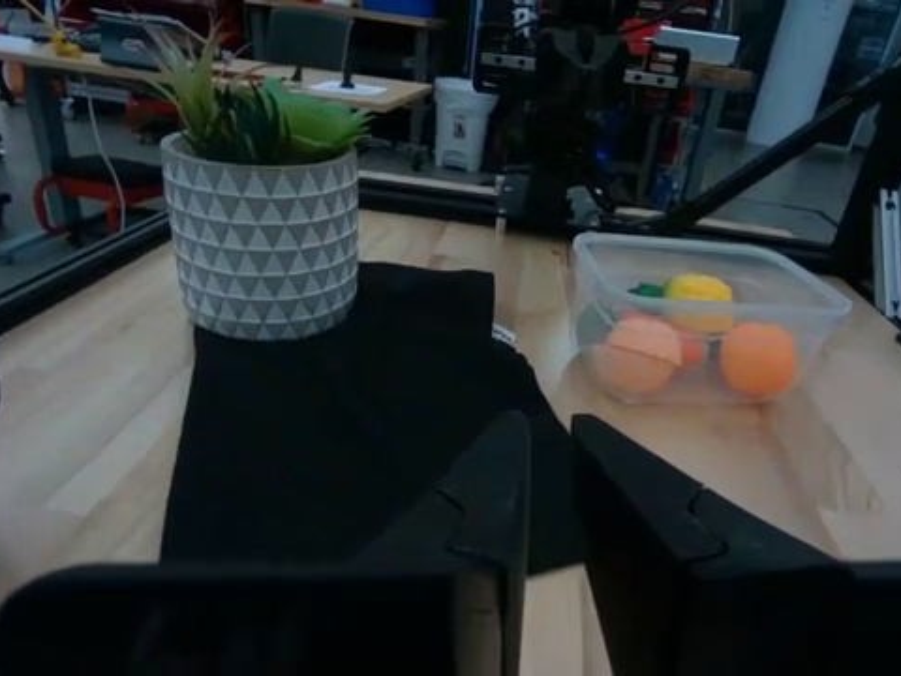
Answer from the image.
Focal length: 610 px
> Is the tool tip left of the succulent pot at 263,218? Return a boolean.
false
> What about the orange ball at 761,359, within 0.47m of the jaw tips? Return a boolean.
true
> distance camera the succulent pot at 263,218
Measure in m. Just the number.
0.402
